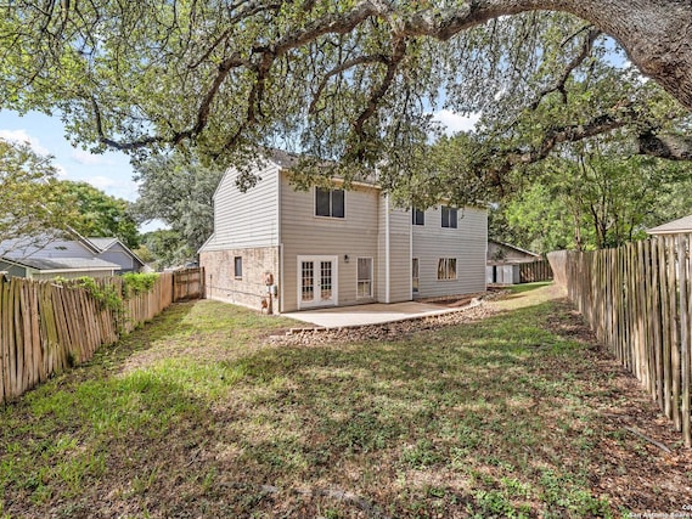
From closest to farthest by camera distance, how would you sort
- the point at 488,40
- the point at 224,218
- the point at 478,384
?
the point at 478,384 < the point at 488,40 < the point at 224,218

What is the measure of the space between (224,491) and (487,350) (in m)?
5.00

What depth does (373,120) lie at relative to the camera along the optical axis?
6.76 metres

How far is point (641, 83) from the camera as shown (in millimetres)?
5652

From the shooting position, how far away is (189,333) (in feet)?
26.7

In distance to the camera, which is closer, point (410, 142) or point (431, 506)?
point (431, 506)

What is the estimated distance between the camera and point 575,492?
7.73 ft

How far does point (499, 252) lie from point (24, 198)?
100 feet

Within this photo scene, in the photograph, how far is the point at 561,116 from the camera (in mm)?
6012

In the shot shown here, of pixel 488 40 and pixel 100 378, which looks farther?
pixel 488 40

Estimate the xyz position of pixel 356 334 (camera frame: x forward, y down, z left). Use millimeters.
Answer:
(8095, 1864, -268)

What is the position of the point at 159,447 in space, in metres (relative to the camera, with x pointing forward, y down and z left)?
(3.08, 1.78, 1.75)

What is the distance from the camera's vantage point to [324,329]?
8207 millimetres

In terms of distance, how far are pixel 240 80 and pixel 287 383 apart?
5.44 metres

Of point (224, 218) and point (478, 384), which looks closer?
point (478, 384)

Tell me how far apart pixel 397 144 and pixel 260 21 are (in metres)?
3.42

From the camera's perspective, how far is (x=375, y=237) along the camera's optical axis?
13648mm

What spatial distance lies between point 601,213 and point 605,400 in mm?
16641

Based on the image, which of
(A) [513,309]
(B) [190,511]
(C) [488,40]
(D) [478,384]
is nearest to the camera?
(B) [190,511]

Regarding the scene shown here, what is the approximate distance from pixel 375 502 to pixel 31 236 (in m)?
17.4

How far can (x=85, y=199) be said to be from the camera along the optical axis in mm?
34002

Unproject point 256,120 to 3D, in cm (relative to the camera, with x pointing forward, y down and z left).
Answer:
(614, -259, 169)

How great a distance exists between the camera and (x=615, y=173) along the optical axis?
45.2 feet
